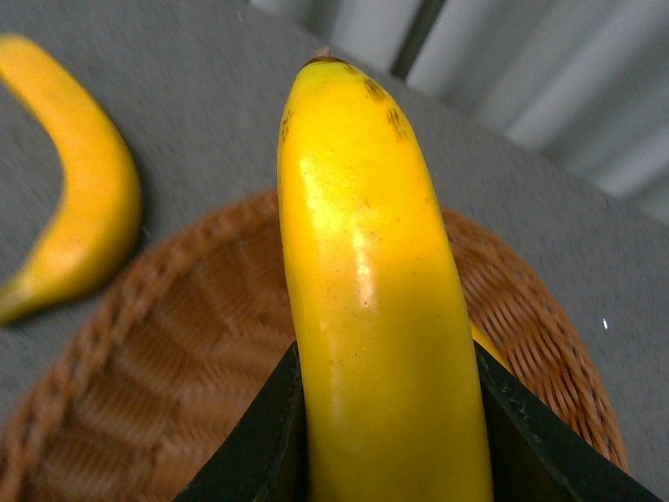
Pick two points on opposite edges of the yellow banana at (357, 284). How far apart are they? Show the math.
Real span ≈ 3.4 cm
Endpoints: (289, 292), (457, 274)
Span in the image = √((457 - 289)² + (292 - 274)²) = 169 px
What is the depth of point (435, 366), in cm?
7.3
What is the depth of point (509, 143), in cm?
41.3
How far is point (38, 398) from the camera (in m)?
0.149
